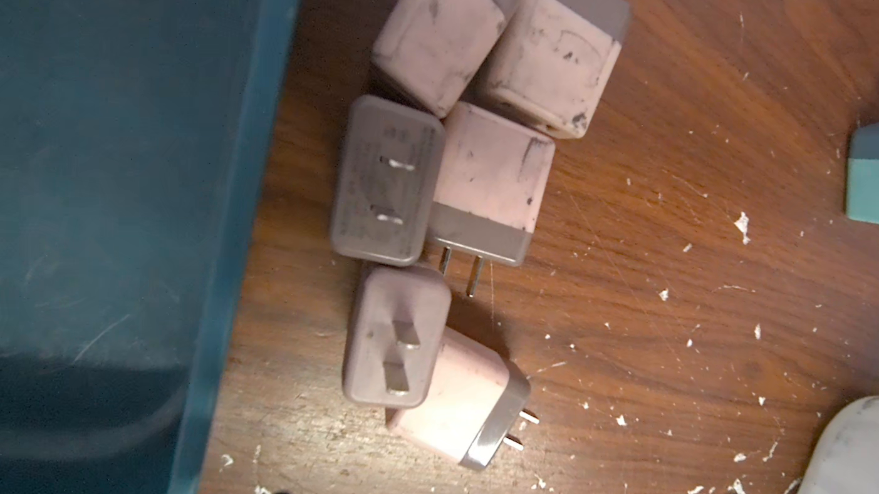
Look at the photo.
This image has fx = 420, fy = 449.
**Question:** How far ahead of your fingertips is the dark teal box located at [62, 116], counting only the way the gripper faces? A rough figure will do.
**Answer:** Looks like 6 cm.

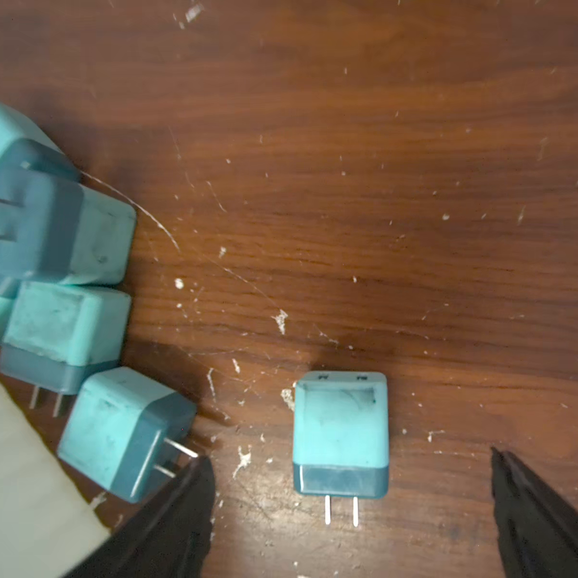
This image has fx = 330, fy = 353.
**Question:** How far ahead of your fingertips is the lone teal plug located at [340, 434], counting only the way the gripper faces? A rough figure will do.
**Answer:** Looks like 3 cm.

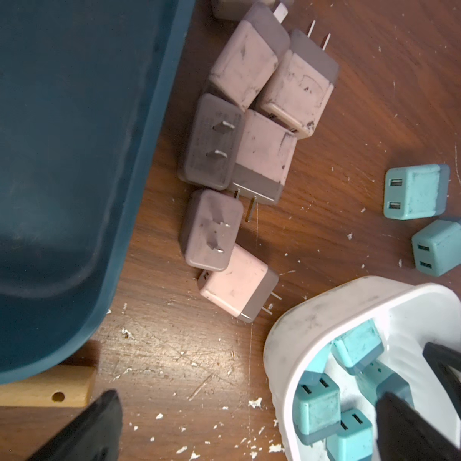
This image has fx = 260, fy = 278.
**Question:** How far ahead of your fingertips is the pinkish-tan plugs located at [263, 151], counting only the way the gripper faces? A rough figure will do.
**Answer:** Looks like 11 cm.

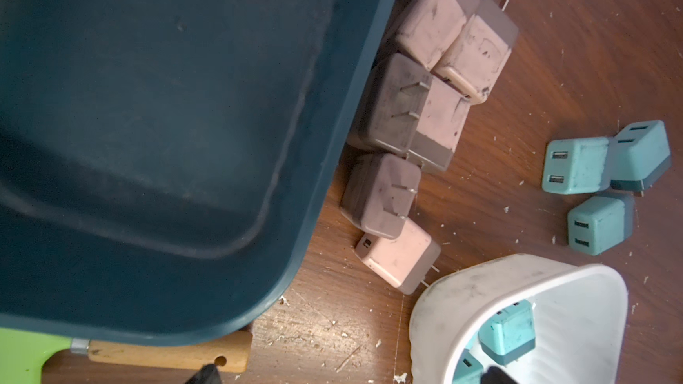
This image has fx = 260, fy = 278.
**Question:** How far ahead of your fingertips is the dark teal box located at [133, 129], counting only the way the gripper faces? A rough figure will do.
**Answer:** Looks like 8 cm.

